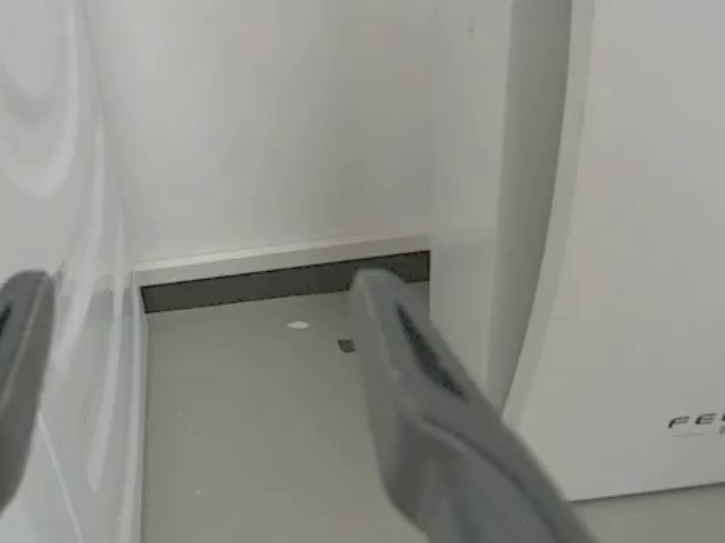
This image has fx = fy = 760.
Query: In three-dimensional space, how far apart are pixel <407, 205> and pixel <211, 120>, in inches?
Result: 9.5
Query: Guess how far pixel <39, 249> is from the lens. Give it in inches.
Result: 15.8
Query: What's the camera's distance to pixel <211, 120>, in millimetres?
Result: 789
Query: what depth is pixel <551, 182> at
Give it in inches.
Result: 20.3
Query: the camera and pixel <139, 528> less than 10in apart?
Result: no
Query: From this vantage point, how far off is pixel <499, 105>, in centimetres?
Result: 50.3
